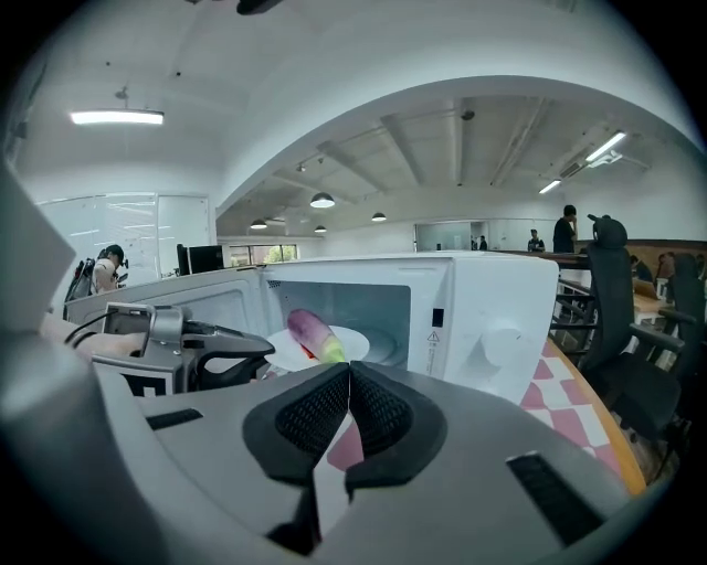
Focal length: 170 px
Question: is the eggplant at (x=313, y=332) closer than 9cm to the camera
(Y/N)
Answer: N

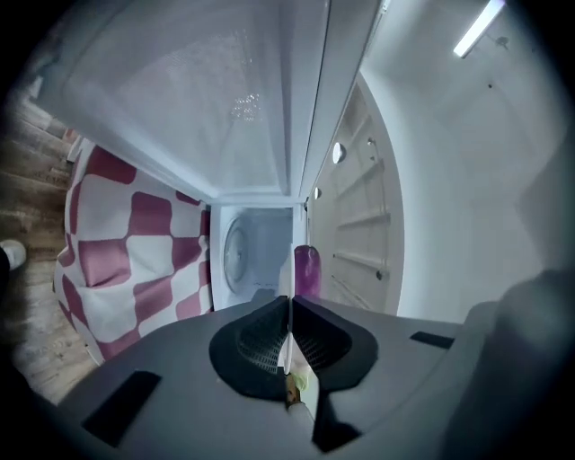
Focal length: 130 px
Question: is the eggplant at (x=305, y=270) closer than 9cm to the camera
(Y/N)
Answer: N

